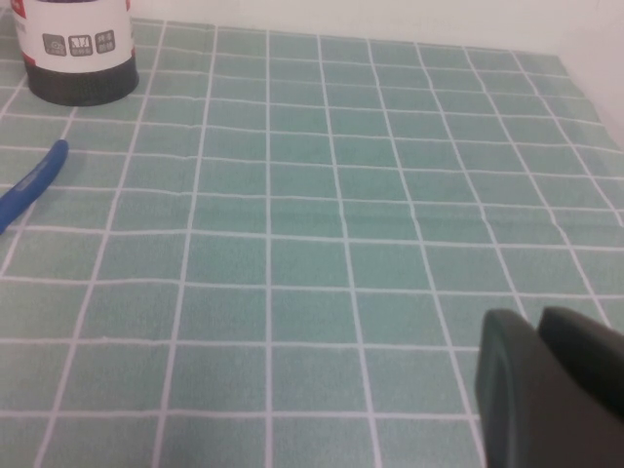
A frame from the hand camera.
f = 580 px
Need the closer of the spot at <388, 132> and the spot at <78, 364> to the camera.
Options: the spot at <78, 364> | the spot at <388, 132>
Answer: the spot at <78, 364>
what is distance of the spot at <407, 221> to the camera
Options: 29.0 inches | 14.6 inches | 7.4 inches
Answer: 14.6 inches
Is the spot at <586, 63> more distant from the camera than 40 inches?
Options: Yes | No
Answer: No
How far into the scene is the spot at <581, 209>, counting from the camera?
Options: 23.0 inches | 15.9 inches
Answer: 15.9 inches
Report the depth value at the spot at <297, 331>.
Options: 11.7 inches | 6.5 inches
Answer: 11.7 inches
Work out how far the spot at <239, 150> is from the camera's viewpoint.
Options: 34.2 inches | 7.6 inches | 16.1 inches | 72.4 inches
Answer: 16.1 inches
